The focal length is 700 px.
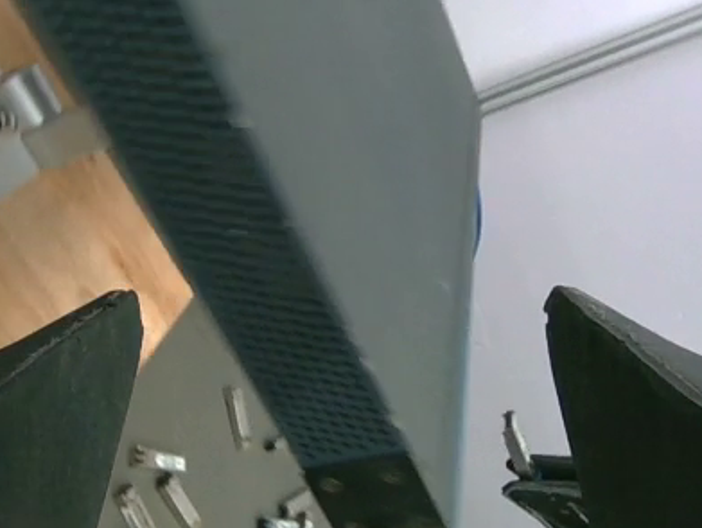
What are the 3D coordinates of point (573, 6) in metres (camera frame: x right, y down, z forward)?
(0.288, -0.333, 0.889)

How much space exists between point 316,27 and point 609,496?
0.197m

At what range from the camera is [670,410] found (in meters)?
0.093

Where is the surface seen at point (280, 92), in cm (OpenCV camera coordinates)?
(-2.2, -5.3, 21.3)

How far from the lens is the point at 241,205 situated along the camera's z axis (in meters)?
0.200

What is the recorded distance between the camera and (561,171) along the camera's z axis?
3.283 feet

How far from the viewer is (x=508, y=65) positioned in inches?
39.57

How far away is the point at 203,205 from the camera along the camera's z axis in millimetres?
203

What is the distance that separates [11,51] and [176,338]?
0.273 meters

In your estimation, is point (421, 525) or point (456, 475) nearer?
point (421, 525)

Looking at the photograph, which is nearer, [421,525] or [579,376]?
[579,376]

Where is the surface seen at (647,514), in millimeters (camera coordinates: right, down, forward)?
(42, 35, 102)

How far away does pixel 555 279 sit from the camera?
3.217 ft

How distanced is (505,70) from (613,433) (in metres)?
0.976

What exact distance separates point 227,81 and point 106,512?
42.1 cm

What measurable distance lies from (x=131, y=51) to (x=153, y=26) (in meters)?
0.011

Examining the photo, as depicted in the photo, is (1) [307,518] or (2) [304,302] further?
(1) [307,518]

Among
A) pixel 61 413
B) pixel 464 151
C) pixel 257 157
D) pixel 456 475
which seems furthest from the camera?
pixel 464 151

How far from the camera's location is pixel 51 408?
0.106m

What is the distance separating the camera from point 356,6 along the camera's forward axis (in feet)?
1.036

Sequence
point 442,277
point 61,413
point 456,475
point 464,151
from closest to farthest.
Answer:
point 61,413 < point 456,475 < point 442,277 < point 464,151

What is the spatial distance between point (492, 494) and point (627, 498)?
916mm

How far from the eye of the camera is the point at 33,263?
0.493m
